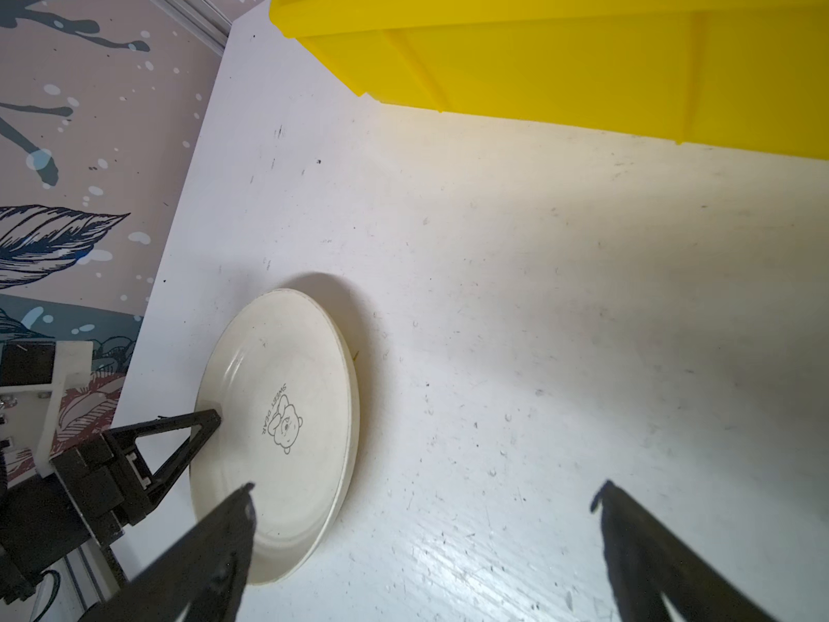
- gap between jaw tips and the plate at pixel (280,385)? A rough figure will do.
- About 25 cm
- how far to the yellow plastic bin at pixel (781,76) from gripper tips in each direction
A rough figure will do.
- Right by 12 cm, then up by 10 cm, then forward by 7 cm
